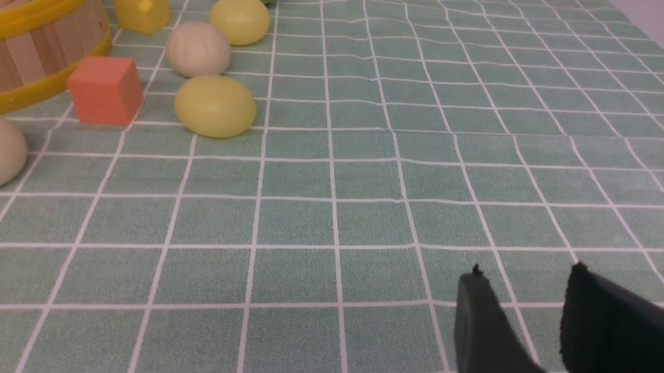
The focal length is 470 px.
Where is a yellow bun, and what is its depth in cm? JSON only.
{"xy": [215, 102], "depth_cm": 32.4}
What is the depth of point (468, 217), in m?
0.302
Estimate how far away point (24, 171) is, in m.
0.303
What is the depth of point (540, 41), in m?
0.497
